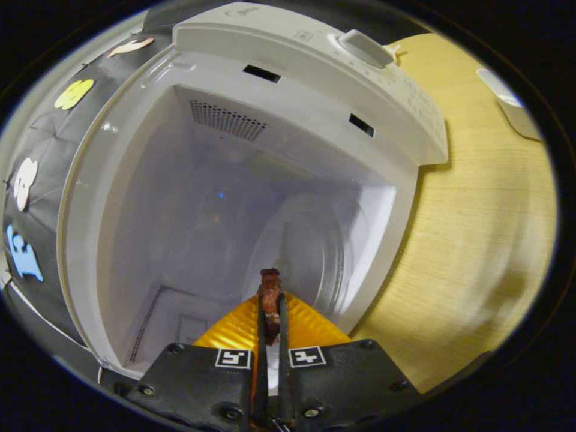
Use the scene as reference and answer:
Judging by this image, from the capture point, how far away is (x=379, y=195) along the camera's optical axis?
15.2 centimetres

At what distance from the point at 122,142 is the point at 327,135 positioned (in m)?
0.12

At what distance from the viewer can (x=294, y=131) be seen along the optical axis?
10.9cm

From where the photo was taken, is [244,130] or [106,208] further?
[244,130]

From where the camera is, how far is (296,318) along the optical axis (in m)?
0.10

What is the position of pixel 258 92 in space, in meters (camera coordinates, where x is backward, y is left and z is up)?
(-0.088, 0.014, 0.080)

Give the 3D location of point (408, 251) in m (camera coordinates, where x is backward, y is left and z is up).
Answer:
(-0.147, -0.110, -0.035)

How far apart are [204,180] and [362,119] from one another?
0.29 m

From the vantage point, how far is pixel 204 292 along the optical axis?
358 millimetres

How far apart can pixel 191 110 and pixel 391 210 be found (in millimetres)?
175

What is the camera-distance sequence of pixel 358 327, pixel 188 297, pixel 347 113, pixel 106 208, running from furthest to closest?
pixel 188 297 > pixel 358 327 > pixel 347 113 > pixel 106 208

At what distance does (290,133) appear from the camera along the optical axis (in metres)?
0.11

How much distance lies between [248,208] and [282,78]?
0.962ft

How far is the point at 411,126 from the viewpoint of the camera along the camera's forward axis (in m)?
0.11

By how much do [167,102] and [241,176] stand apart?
0.26 meters

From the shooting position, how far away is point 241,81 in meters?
0.08

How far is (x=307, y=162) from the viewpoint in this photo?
16.1 centimetres

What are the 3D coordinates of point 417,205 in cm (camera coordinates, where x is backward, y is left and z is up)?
(-14.8, -12.0, 1.1)

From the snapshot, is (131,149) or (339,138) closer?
(131,149)

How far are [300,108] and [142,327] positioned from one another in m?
0.33

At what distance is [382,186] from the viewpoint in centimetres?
14.7

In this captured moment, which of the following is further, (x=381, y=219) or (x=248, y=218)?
(x=248, y=218)

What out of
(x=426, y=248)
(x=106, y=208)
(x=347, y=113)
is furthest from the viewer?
(x=426, y=248)
